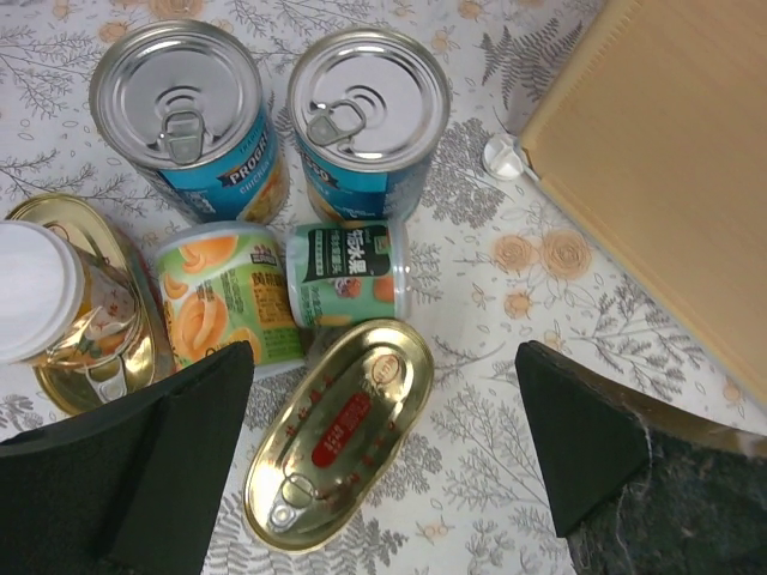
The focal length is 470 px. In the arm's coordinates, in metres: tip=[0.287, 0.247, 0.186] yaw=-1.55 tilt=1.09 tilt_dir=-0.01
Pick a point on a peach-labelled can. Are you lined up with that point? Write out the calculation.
Peach-labelled can: pixel (222, 278)
Going straight down, the gripper lands at: (375, 372)
Gap right in the image ≈ -0.086 m
Gap up in the image ≈ 0.050 m
Image right, in the arm's axes = (cos(yaw), sin(yaw)) = (cos(-1.55), sin(-1.55)) = (0.021, -1.000)
Image up, in the arm's axes = (-sin(yaw), cos(yaw)) = (1.000, 0.021)
Move = gap right × image right + gap up × image up = -0.086 × (0.021, -1.000) + 0.050 × (1.000, 0.021) = (0.048, 0.087) m
Target = tip + move = (0.287, 0.247) + (0.048, 0.087) = (0.335, 0.334) m
Distance to move = √(0.048² + 0.087²) = 0.099 m
Lined up (within 0.02 m)? 0.099 ≥ 0.02, so no
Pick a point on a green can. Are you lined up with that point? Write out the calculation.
Green can: pixel (348, 270)
Going straight down, the gripper lands at: (375, 372)
Gap right in the image ≈ -0.017 m
Gap up in the image ≈ 0.056 m
Image right, in the arm's axes = (cos(yaw), sin(yaw)) = (cos(-1.55), sin(-1.55)) = (0.021, -1.000)
Image up, in the arm's axes = (-sin(yaw), cos(yaw)) = (1.000, 0.021)
Move = gap right × image right + gap up × image up = -0.017 × (0.021, -1.000) + 0.056 × (1.000, 0.021) = (0.056, 0.018) m
Target = tip + move = (0.287, 0.247) + (0.056, 0.018) = (0.343, 0.265) m
Distance to move = √(0.056² + 0.018²) = 0.059 m
Lined up (within 0.02 m)? 0.059 ≥ 0.02, so no
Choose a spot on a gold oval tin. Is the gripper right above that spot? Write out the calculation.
Gold oval tin: pixel (342, 428)
Going straight down, the gripper lands at: (375, 372)
Gap right in the image ≈ -0.020 m
Gap up in the image ≈ -0.033 m
Image right, in the arm's axes = (cos(yaw), sin(yaw)) = (cos(-1.55), sin(-1.55)) = (0.021, -1.000)
Image up, in the arm's axes = (-sin(yaw), cos(yaw)) = (1.000, 0.021)
Move = gap right × image right + gap up × image up = -0.020 × (0.021, -1.000) + (-0.033) × (1.000, 0.021) = (-0.033, 0.019) m
Target = tip + move = (0.287, 0.247) + (-0.033, 0.019) = (0.254, 0.266) m
Distance to move = √((-0.033)² + 0.019²) = 0.038 m
Lined up (within 0.02 m)? 0.038 ≥ 0.02, so no
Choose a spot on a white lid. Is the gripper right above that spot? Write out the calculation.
White lid: pixel (41, 284)
Going straight down, the gripper lands at: (375, 372)
Gap right in the image ≈ -0.152 m
Gap up in the image ≈ 0.034 m
Image right, in the arm's axes = (cos(yaw), sin(yaw)) = (cos(-1.55), sin(-1.55)) = (0.021, -1.000)
Image up, in the arm's axes = (-sin(yaw), cos(yaw)) = (1.000, 0.021)
Move = gap right × image right + gap up × image up = -0.152 × (0.021, -1.000) + 0.034 × (1.000, 0.021) = (0.031, 0.153) m
Target = tip + move = (0.287, 0.247) + (0.031, 0.153) = (0.318, 0.400) m
Distance to move = √(0.031² + 0.153²) = 0.156 m
Lined up (within 0.02 m)? 0.156 ≥ 0.02, so no
